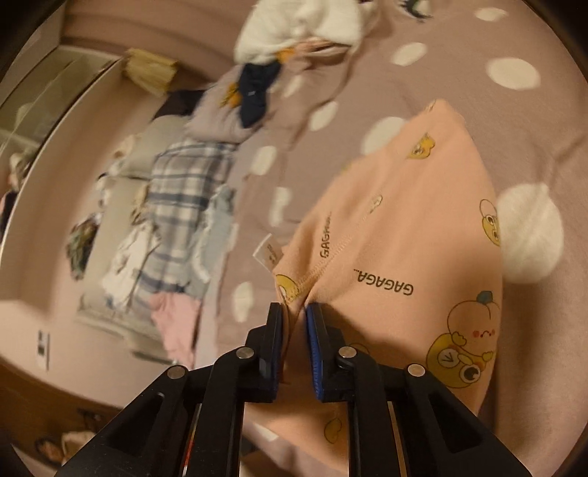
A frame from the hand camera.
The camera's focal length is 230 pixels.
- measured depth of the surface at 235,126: 68.6 cm
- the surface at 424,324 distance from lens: 9.1 cm
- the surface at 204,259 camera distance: 58.0 cm
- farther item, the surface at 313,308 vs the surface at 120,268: the surface at 120,268
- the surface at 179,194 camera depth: 64.4 cm
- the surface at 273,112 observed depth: 46.8 cm
